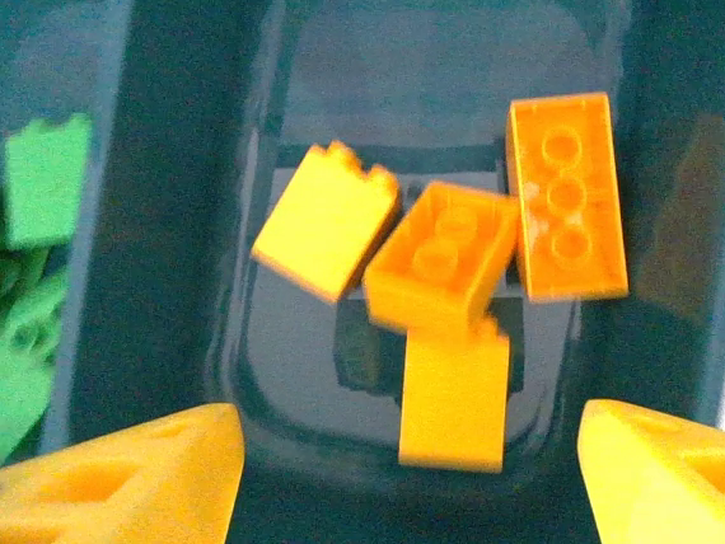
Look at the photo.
Query: Which is safer from a crop that removes the bottom part of the photo, the yellow-orange lego at pixel (561, 165) or the yellow brick at pixel (455, 375)? Return JSON.
Result: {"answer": "the yellow-orange lego"}
Query: Would the right arm have the shorter reach to the yellow-orange lego at pixel (561, 165), if arms stood at the photo's left and right edges? Return JSON.
Result: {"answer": "yes"}
